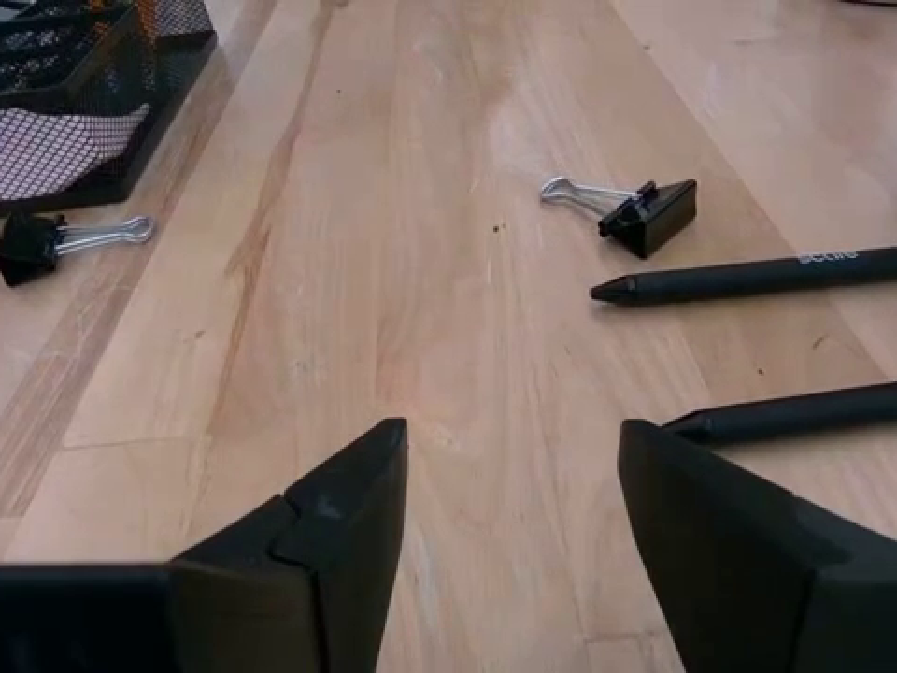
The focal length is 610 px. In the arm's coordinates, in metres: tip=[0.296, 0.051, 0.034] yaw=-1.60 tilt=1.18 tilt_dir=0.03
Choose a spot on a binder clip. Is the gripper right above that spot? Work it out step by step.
Binder clip: pixel (653, 214)
Where the gripper would land: (525, 552)
Gap right in the image ≈ 0.053 m
Gap up in the image ≈ 0.111 m
Image right, in the arm's axes = (cos(yaw), sin(yaw)) = (cos(-1.60), sin(-1.60)) = (-0.029, -1.000)
Image up, in the arm's axes = (-sin(yaw), cos(yaw)) = (1.000, -0.029)
Move = gap right · image right + gap up · image up = 0.053 · (-0.029, -1.000) + 0.111 · (1.000, -0.029) = (0.109, -0.056) m
Goal = tip + move = (0.296, 0.051) + (0.109, -0.056) = (0.405, -0.005) m
Distance to move = √(0.109² + (-0.056)²) = 0.123 m
Lined up (within 0.02 m)? 0.123 ≥ 0.02, so no
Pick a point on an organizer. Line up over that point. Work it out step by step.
Organizer: pixel (30, 131)
Where the gripper would land: (525, 552)
Gap right in the image ≈ -0.217 m
Gap up in the image ≈ 0.211 m
Image right, in the arm's axes = (cos(yaw), sin(yaw)) = (cos(-1.60), sin(-1.60)) = (-0.029, -1.000)
Image up, in the arm's axes = (-sin(yaw), cos(yaw)) = (1.000, -0.029)
Move = gap right · image right + gap up · image up = -0.217 · (-0.029, -1.000) + 0.211 · (1.000, -0.029) = (0.217, 0.211) m
Goal = tip + move = (0.296, 0.051) + (0.217, 0.211) = (0.513, 0.262) m
Distance to move = √(0.217² + 0.211²) = 0.303 m
Lined up already (within 0.02 m)? 0.303 ≥ 0.02, so no
